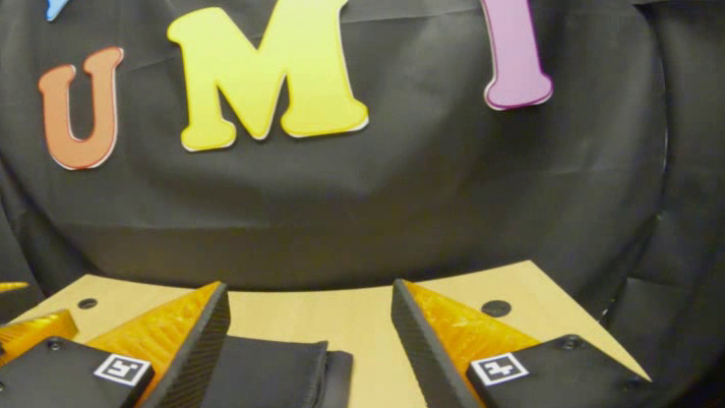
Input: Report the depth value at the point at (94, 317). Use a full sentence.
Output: In this image, the depth of the point at (94, 317) is roughly 51.2 centimetres.
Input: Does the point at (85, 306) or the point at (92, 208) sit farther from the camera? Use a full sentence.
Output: As for the point at (85, 306) and the point at (92, 208), the farther away is the point at (92, 208).
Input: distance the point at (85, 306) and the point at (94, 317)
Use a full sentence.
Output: The distance separating the point at (85, 306) and the point at (94, 317) is roughly 7.3 centimetres.
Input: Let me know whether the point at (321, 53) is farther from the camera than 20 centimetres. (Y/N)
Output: Y
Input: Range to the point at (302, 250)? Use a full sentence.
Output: The point at (302, 250) sits 69.7 centimetres from the camera.
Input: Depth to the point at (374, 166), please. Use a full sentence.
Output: In this image, the depth of the point at (374, 166) is roughly 63.1 centimetres.
